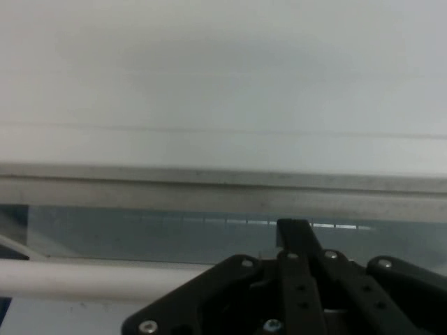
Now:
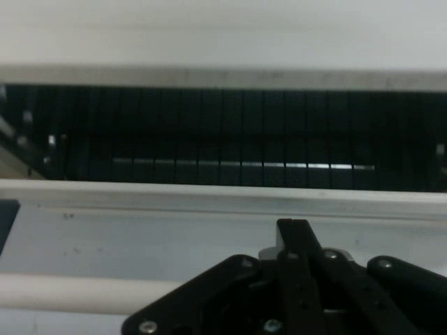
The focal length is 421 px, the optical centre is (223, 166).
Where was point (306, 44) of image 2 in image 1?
[311, 148]
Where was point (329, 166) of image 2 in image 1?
[334, 226]
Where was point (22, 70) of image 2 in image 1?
[44, 167]
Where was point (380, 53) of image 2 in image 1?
[381, 159]
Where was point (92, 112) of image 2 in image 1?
hidden
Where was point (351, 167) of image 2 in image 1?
[356, 227]
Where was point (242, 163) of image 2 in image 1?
[247, 221]
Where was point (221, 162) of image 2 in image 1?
[227, 220]
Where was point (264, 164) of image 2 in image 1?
[269, 222]
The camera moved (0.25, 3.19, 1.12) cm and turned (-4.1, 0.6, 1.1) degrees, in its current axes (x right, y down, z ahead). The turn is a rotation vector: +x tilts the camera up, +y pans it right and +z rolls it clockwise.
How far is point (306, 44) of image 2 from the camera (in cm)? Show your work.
Match in image 1: (311, 148)
Lens distortion: small
With the camera's turn undone = (311, 148) rotated by (4.1, -0.6, -1.1) degrees = (306, 116)
Disparity in y = 116 - 44 = 72 px
Pixels from centre = 116 - 166 = -50 px
Depth = (focal length × move down - pixels from centre × move ahead) / disparity = (421 × 3.19 - (-50) × 1.12) / 72 = (1342.99 - (-56)) / 72 = 1398.99 / 72 = 19.4 cm
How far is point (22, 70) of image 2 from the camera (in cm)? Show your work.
Match in image 1: (44, 167)
Lens distortion: small
With the camera's turn undone = (44, 167) rotated by (4.1, -0.6, -1.1) degrees = (38, 140)
Disparity in y = 140 - 70 = 70 px
Pixels from centre = 140 - 166 = -26 px
Depth = (focal length × move down - pixels from centre × move ahead) / disparity = (421 × 3.19 - (-26) × 1.12) / 70 = (1342.99 - (-29.12)) / 70 = 1372.11 / 70 = 19.6 cm
